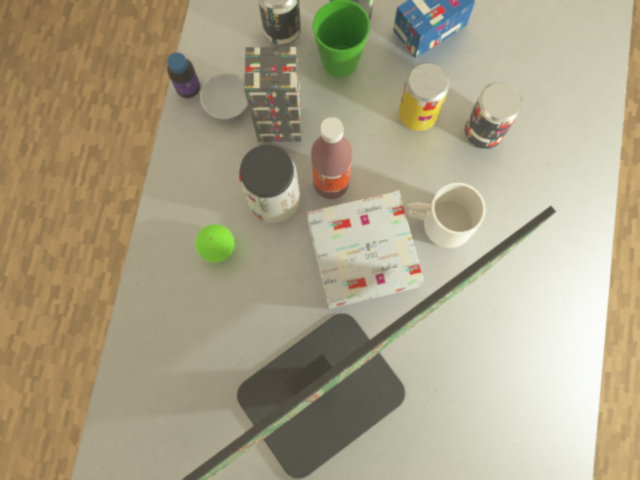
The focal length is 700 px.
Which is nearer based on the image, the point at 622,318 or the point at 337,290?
the point at 337,290

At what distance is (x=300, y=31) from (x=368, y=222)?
0.38 m

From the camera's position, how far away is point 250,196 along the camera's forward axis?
101.7cm

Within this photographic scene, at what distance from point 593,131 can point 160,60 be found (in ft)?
4.57

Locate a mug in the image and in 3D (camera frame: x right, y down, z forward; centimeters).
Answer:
(452, 213), at (21.5, -4.3, 113.4)

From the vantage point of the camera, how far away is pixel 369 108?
1.18 m

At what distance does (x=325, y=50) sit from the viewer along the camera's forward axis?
3.596 ft

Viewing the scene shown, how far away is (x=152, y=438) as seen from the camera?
106.2 centimetres

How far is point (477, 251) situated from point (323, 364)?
420 mm

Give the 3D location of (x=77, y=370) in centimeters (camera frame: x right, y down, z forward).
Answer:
(-66.4, 35.7, 191.3)

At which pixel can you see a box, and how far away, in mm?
(364, 249), 1056 mm

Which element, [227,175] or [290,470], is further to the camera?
[227,175]

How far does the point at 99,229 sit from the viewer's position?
200.4 cm

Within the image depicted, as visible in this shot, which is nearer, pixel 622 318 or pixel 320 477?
pixel 320 477

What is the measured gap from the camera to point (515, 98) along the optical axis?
1.05 meters

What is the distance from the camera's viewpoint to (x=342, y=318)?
1091mm

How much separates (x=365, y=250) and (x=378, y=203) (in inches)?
3.02

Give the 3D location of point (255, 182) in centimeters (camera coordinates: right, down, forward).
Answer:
(-9.2, -8.2, 100.1)

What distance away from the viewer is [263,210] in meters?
1.06
